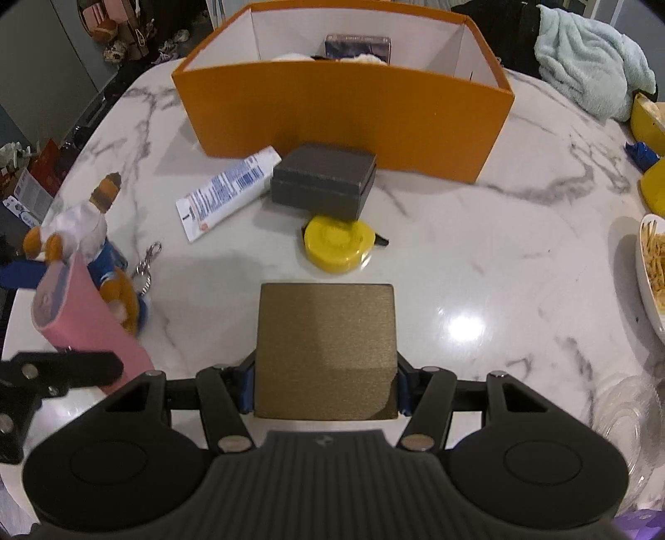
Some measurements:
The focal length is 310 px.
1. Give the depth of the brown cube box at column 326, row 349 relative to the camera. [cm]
11.3 cm.
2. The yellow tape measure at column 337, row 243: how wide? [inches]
2.1 in.
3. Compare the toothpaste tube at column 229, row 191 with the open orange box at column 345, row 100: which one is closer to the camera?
The open orange box.
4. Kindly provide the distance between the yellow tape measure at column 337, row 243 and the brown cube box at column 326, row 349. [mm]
143 mm.
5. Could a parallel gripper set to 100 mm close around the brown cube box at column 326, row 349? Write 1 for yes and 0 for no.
1
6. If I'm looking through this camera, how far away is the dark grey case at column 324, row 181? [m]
0.227 m.
